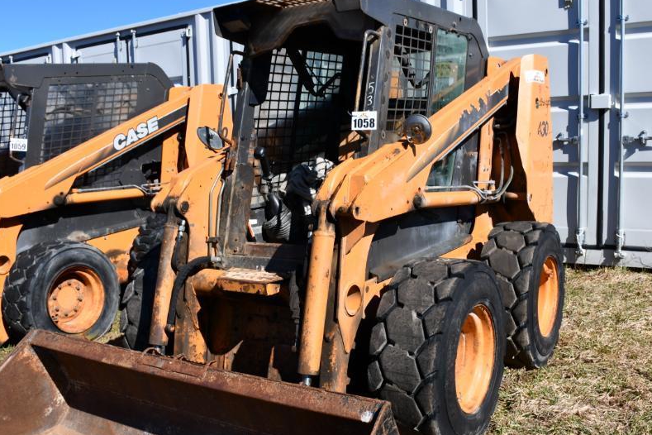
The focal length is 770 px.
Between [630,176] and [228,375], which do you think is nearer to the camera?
[228,375]

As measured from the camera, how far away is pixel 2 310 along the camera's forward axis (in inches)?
225

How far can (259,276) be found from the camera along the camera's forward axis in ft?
12.3

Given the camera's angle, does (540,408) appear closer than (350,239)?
No

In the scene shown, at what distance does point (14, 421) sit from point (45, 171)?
2.92m

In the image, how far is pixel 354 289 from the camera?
3438 millimetres

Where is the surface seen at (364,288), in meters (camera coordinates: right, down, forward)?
(0.18, 0.32, 3.51)

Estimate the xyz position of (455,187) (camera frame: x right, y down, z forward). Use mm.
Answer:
(752, -175, 4440)

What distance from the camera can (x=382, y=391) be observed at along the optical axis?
10.8 ft

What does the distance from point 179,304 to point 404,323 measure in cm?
118

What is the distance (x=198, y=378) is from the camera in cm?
306

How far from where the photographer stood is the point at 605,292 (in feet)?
20.1

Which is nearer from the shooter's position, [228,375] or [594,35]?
[228,375]

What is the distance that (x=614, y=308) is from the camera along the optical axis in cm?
572

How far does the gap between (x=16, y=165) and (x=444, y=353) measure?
4877mm

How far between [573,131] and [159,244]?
3.72 meters

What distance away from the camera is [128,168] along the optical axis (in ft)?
22.1

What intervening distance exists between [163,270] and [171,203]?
0.35 m

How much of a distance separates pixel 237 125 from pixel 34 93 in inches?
112

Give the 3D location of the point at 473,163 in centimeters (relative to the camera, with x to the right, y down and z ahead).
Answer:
(92, -34, 475)

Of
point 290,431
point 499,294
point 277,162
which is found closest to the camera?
point 290,431

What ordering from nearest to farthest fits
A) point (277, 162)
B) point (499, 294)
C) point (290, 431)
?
point (290, 431), point (499, 294), point (277, 162)

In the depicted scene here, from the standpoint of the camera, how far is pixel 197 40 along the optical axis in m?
8.56
